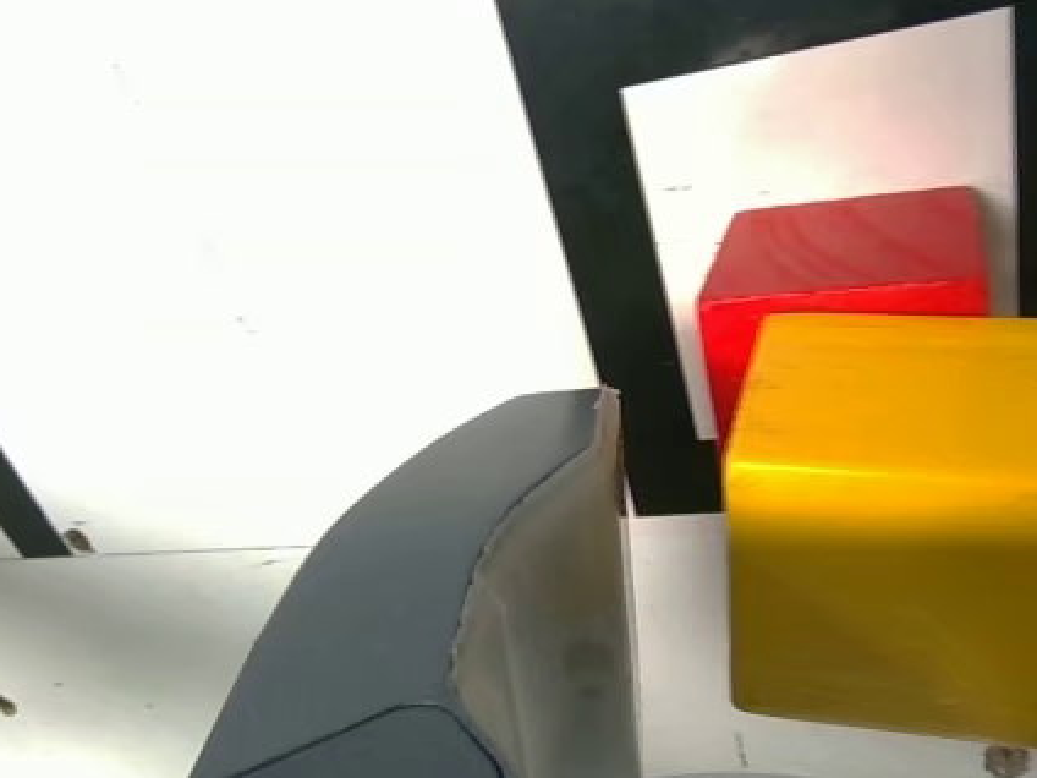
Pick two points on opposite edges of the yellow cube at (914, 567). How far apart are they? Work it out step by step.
Real span ≈ 5.2 cm
Opposite edges: (895, 727), (944, 319)
Span in the image = √((944 − 895)² + (727 − 319)²) = 411 px
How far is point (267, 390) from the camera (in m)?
0.218
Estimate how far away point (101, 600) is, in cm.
27.9
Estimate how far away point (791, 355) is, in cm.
12.1
